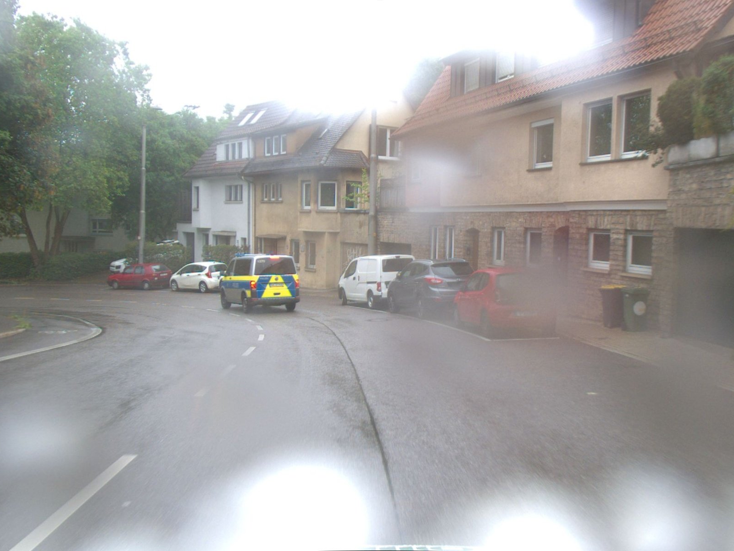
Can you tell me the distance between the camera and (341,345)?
14918mm

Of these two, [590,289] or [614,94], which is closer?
[614,94]

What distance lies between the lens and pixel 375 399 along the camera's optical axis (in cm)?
880

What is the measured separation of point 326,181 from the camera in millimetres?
36568

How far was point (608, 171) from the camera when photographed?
17770mm

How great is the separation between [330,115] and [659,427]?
1350 inches

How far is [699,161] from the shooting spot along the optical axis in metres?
13.5

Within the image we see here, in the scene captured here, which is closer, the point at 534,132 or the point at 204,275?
the point at 534,132

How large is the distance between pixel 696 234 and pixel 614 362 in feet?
13.1

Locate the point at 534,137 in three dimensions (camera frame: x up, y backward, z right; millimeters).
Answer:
(3963, -22235, 5056)

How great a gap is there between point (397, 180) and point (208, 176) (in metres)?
17.9

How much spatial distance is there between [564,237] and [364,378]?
12.6 meters

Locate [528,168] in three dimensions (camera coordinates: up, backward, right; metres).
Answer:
(3.08, -22.30, 4.88)

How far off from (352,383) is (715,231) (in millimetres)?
7939

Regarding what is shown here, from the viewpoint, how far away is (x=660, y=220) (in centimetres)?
1643

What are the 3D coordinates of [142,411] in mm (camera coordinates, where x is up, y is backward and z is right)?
(-1421, -8177, -2467)

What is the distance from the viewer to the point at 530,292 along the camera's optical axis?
16.5 metres

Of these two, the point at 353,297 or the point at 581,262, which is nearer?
the point at 581,262

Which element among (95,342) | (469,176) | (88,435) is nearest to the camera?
(88,435)

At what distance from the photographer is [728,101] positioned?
12.4 m

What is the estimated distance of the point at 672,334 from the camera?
14.7 metres

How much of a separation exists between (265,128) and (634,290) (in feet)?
101

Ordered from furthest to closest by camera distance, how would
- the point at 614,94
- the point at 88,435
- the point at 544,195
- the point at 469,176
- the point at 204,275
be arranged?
the point at 204,275, the point at 469,176, the point at 544,195, the point at 614,94, the point at 88,435
